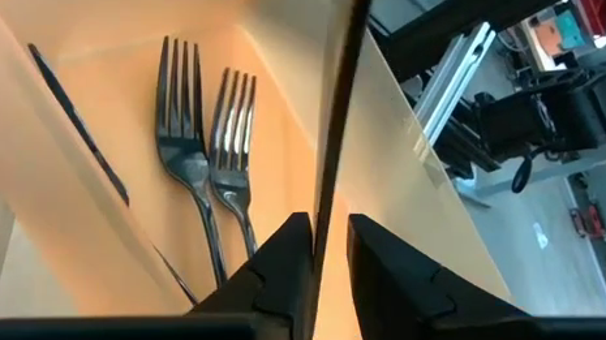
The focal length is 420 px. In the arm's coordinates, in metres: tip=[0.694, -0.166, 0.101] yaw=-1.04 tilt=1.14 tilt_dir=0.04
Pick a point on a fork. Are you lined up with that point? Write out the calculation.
Fork: at (180, 146)
Going straight down, the gripper lands at: (152, 296)
Error right in the picture ≈ -0.004 m
Error up in the picture ≈ 0.064 m
Picture right, in the arm's axes = (cos(yaw), sin(yaw)) = (cos(-1.04), sin(-1.04)) = (0.506, -0.862)
Picture up, in the arm's axes = (-sin(yaw), cos(yaw)) = (0.862, 0.506)
Move = error right × picture right + error up × picture up = -0.004 × (0.506, -0.862) + 0.064 × (0.862, 0.506) = (0.053, 0.036) m
Target = tip + move = (0.694, -0.166) + (0.053, 0.036) = (0.747, -0.130) m
Length of the move = √(0.053² + 0.036²) = 0.064 m
Lined up (within 0.02 m)? 0.064 ≥ 0.02, so no
